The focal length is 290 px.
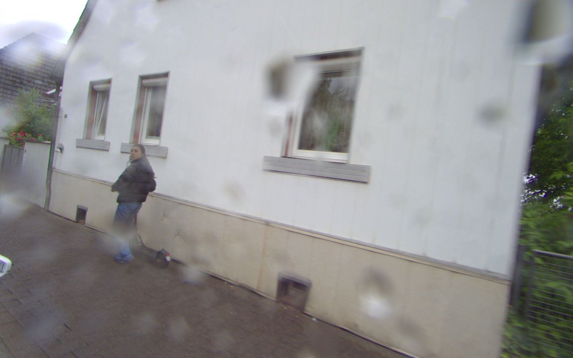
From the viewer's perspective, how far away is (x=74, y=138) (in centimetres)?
685

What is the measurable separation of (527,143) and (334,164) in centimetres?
175

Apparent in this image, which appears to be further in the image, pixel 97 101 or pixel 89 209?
pixel 97 101

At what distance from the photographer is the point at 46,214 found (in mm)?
7133

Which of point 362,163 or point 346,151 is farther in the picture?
point 346,151

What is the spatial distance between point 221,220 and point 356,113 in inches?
89.7

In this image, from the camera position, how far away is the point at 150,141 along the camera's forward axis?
5.60m

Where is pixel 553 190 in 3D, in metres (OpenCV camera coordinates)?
(8.59, 0.11, 9.51)

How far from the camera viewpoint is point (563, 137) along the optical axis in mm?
9060

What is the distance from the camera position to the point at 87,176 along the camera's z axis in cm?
633

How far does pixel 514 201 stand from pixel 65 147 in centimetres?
863

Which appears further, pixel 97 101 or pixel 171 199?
pixel 97 101

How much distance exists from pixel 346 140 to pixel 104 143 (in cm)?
506

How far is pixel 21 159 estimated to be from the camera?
401 inches

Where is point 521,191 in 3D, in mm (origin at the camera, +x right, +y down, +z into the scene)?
(1960, 35, 2469)

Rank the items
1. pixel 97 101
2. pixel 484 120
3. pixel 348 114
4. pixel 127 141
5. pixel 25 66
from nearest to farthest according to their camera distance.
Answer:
pixel 484 120, pixel 348 114, pixel 127 141, pixel 97 101, pixel 25 66

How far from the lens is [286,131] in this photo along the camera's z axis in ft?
12.4

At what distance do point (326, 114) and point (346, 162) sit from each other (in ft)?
3.03

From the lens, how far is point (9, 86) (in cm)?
1573

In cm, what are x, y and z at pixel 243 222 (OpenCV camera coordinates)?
(-60, 45, 394)

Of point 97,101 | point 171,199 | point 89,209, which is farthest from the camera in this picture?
point 97,101

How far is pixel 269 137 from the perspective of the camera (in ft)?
12.8

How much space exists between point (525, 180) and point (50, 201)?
29.7 ft
